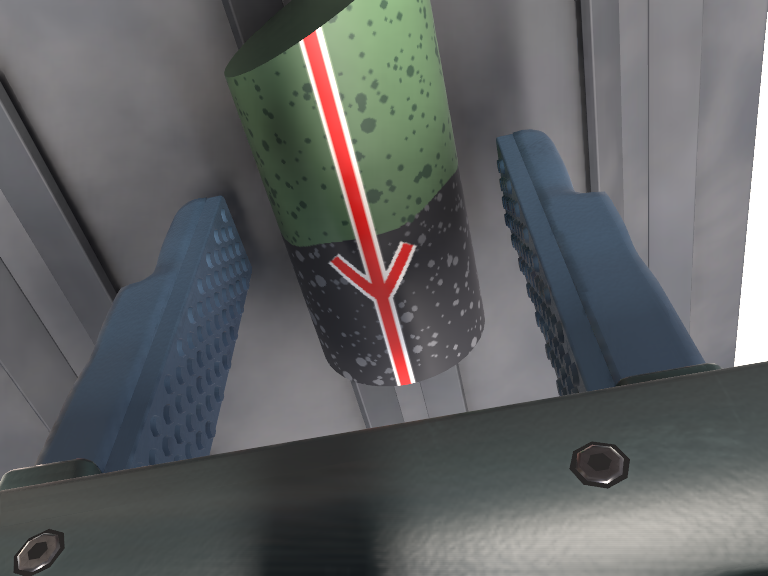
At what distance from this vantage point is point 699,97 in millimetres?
188

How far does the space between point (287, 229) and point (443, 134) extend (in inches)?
1.48

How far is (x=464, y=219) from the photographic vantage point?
0.155m

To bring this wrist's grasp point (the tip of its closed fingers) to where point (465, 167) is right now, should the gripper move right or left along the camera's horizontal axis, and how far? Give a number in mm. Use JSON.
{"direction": "right", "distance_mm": 25}

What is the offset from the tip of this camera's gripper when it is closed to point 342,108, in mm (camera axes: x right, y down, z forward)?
(-4, -14, -27)

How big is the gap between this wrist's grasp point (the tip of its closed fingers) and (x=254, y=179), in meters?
0.036

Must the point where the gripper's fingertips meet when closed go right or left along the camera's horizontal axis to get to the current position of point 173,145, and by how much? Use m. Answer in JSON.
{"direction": "left", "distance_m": 0.045}

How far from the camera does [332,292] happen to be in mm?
152

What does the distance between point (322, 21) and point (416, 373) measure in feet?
0.261

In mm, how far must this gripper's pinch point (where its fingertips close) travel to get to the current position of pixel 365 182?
18

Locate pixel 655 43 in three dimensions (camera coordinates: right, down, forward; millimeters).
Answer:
(70, -63, 182)

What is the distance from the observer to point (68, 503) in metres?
0.069

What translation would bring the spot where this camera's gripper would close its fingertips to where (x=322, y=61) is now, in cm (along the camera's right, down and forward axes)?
(-0.7, -2.1, -3.2)

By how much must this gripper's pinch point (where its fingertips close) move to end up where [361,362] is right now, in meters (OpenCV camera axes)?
(-0.002, 0.035, 0.011)

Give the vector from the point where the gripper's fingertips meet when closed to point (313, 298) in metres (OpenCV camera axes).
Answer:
(-0.012, 0.020, 0.007)

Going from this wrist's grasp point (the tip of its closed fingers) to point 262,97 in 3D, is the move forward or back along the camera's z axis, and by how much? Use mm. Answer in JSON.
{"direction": "back", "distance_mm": 25}

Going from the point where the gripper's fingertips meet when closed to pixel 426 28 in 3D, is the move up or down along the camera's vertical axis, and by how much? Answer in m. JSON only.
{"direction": "up", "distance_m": 0.030}

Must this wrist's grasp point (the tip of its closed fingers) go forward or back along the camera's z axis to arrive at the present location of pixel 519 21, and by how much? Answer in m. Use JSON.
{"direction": "forward", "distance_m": 0.019}

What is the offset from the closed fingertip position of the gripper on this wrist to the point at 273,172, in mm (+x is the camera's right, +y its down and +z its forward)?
(-18, -5, -13)

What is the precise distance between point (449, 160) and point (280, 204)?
0.117 ft
